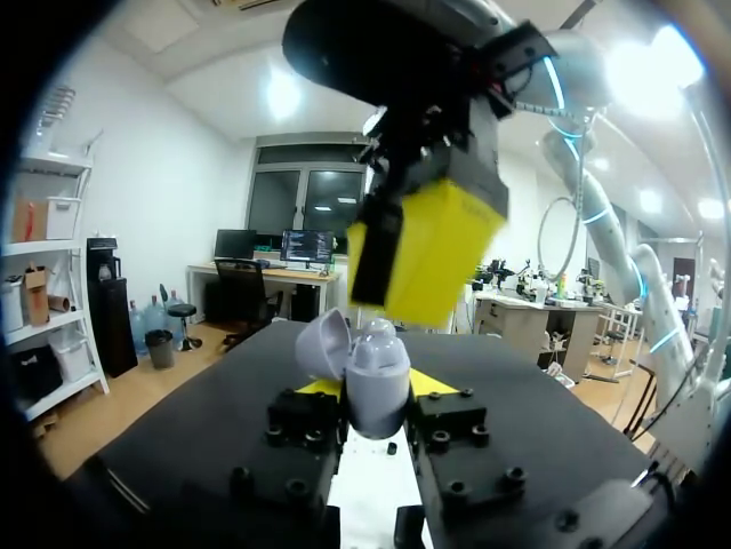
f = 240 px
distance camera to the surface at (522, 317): 134.7 centimeters
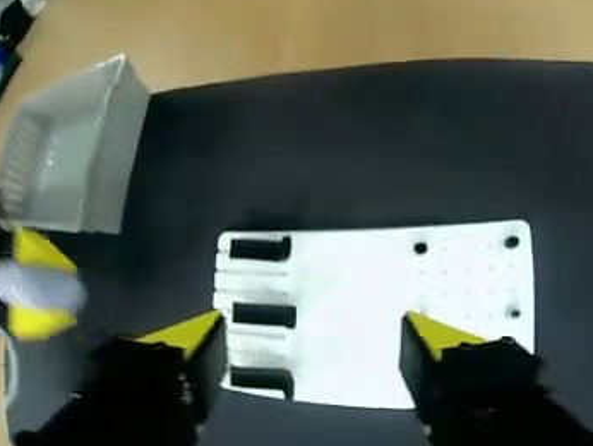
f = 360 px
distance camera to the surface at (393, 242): 30.9 centimeters
